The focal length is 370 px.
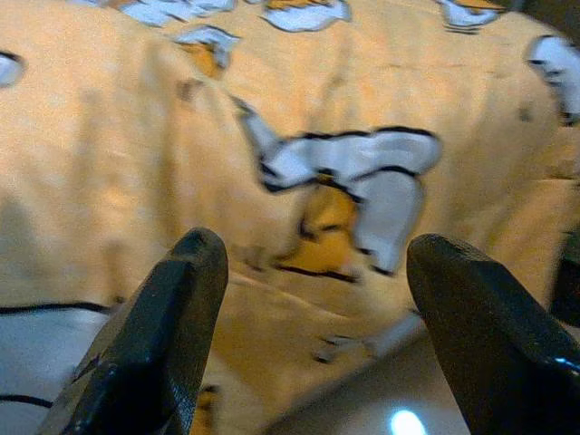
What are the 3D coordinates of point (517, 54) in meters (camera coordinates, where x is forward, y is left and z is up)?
(0.432, -0.266, 0.187)

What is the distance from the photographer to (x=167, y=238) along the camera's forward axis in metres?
0.27

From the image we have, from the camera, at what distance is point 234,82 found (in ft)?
1.12

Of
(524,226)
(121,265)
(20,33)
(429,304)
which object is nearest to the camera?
(429,304)

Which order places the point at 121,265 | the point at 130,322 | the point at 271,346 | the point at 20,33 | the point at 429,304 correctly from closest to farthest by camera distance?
the point at 130,322
the point at 429,304
the point at 121,265
the point at 20,33
the point at 271,346

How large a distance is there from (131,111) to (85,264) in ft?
0.36

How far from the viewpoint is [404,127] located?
0.35m

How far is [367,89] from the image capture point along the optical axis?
360 mm

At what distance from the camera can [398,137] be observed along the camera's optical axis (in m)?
0.35

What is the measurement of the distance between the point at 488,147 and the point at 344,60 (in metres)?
0.18

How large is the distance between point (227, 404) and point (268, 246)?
165 millimetres

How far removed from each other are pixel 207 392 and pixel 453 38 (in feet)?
1.52

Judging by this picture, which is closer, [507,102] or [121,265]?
[121,265]

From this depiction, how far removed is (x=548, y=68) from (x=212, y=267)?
511mm

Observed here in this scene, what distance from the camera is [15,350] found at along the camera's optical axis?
0.820 feet

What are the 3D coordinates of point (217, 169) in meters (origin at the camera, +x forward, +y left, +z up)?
(0.269, 0.053, 0.032)

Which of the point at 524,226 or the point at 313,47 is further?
the point at 524,226

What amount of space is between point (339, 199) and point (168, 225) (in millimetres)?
140

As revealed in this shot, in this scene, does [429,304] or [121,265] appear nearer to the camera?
[429,304]

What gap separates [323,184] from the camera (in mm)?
306

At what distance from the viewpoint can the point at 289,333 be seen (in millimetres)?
357

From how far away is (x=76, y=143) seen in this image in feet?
0.82

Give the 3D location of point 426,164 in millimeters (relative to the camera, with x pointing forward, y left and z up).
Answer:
(358, -132, 48)
